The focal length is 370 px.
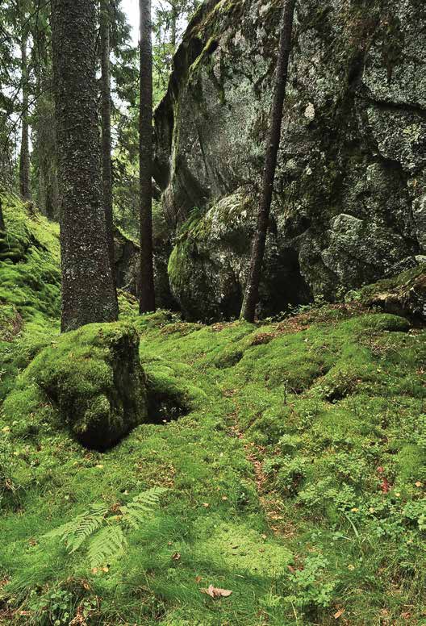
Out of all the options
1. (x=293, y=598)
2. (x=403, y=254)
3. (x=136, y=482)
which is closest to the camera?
(x=293, y=598)

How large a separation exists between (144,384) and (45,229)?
58.0 feet

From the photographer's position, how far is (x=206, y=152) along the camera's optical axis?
15.3 meters

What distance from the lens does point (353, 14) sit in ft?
33.0

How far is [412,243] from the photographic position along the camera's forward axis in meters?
9.05

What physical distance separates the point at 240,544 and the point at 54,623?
5.51 ft

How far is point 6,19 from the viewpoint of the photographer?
10.9 metres

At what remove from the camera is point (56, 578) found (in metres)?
2.89

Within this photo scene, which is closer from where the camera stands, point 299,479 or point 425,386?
point 299,479

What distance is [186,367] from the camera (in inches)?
329

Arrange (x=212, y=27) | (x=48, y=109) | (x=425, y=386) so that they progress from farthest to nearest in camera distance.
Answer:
(x=48, y=109) → (x=212, y=27) → (x=425, y=386)

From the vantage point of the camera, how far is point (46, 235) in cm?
1980

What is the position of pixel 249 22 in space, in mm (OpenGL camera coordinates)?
(1251, 9883, -12688)

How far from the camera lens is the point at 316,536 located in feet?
12.1

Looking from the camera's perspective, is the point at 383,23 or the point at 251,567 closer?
the point at 251,567

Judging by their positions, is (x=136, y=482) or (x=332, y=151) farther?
(x=332, y=151)

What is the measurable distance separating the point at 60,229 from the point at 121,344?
2718 mm

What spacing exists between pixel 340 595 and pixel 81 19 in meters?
8.78

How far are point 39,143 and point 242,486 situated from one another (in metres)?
24.2

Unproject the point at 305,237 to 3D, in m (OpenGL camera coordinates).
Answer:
(2.76, 2.25, -11.12)

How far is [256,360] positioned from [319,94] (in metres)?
7.99

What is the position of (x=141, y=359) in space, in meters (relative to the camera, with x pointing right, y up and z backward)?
(-1.52, -0.99, -7.91)

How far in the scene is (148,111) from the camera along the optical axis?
15273 millimetres
